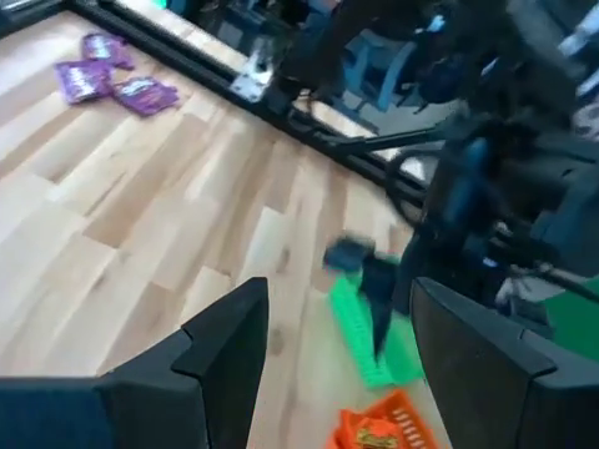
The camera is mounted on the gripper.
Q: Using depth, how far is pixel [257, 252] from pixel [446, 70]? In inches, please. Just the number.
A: 71.0
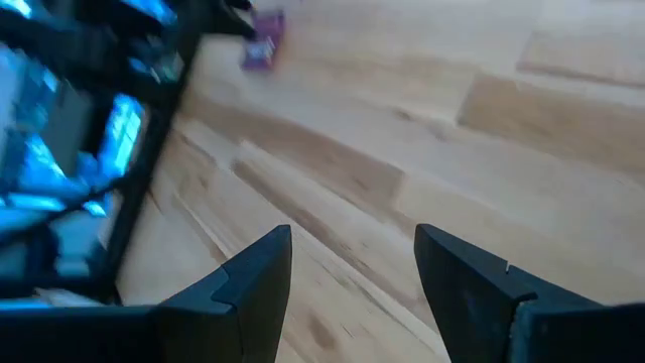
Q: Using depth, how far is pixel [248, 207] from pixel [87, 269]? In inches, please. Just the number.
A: 16.6
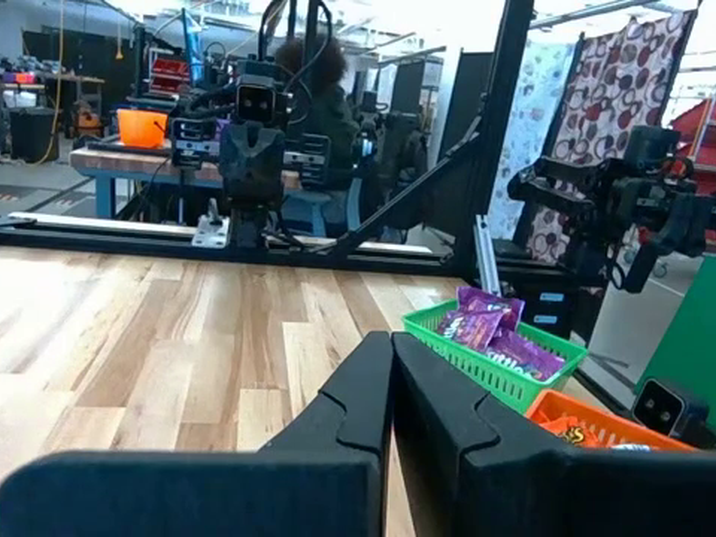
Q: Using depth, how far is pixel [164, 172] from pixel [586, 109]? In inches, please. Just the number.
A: 99.5
